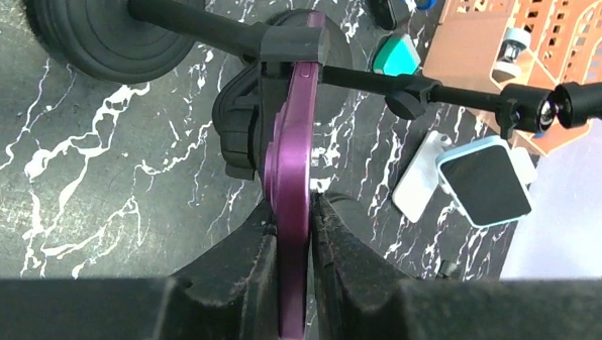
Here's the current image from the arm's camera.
If you measured straight from point (545, 216) to point (245, 313) with a ruler, what would you get?
a. 0.45 metres
b. 0.24 metres
c. 0.85 metres
c
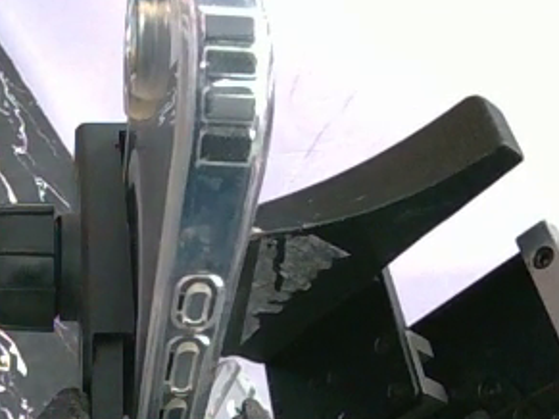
If you measured straight from point (141, 345) to point (371, 133) with a ruler, what would you get?
a. 1.25 metres
b. 0.60 metres
c. 2.58 metres
b
